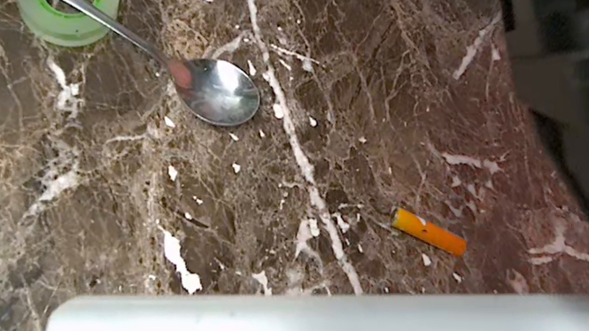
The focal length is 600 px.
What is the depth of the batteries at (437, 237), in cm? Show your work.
Real span ≈ 4.6 cm
Edges: (393, 215), (465, 251)
Span in pixels = √((465 - 393)² + (251 - 215)²) = 80 px
Depth = focal length × real span / span in pixels = 600 × 4.6 / 80 = 34.5 cm
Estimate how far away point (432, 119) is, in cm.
36.7
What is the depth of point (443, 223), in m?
0.341
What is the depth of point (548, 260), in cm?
35.4
